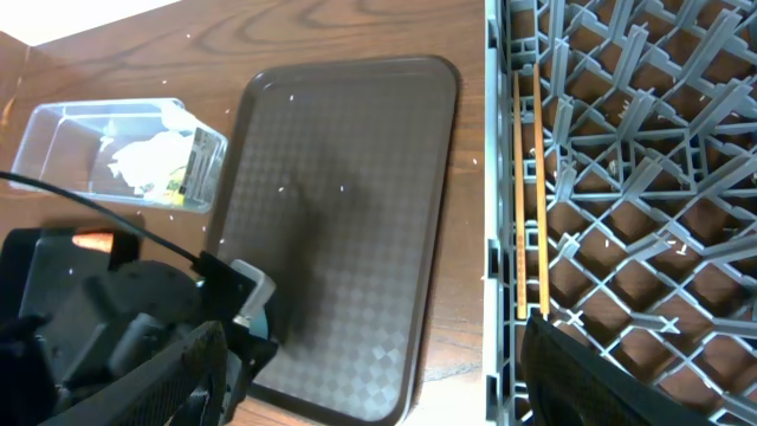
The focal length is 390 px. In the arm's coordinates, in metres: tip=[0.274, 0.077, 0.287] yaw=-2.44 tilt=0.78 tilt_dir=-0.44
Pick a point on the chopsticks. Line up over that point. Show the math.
Chopsticks: at (521, 201)
Where the gripper would land: (482, 329)
Gap right in the image ≈ 0.033 m
Gap up in the image ≈ 0.111 m
Image right, in the arm's axes = (cos(yaw), sin(yaw)) = (cos(-2.44), sin(-2.44)) = (-0.764, -0.645)
Image up, in the arm's axes = (-sin(yaw), cos(yaw)) = (0.645, -0.764)
Move = gap right × image right + gap up × image up = 0.033 × (-0.764, -0.645) + 0.111 × (0.645, -0.764) = (0.046, -0.106) m
Goal = tip + move = (0.274, 0.077) + (0.046, -0.106) = (0.320, -0.029) m
Length of the move = √(0.046² + (-0.106)²) = 0.116 m
Lined up already (within 0.02 m)? 0.116 ≥ 0.02, so no
